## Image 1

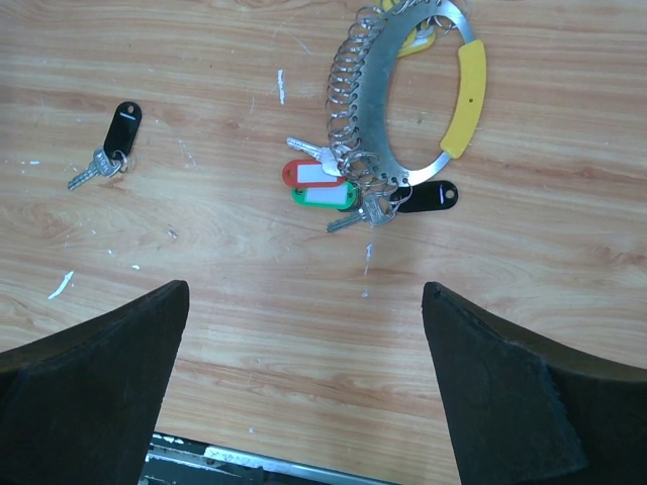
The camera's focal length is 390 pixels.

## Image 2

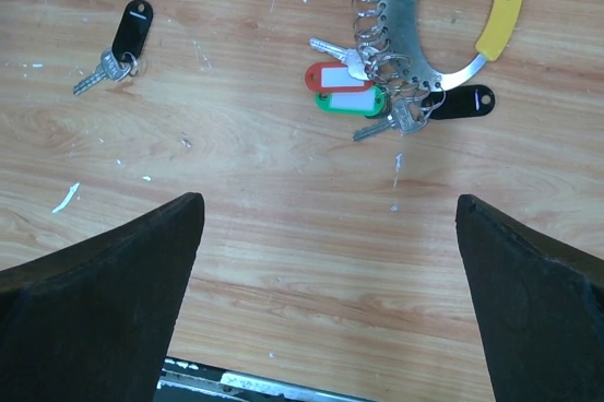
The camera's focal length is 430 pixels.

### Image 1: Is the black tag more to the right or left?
left

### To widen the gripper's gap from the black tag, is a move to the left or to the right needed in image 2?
right

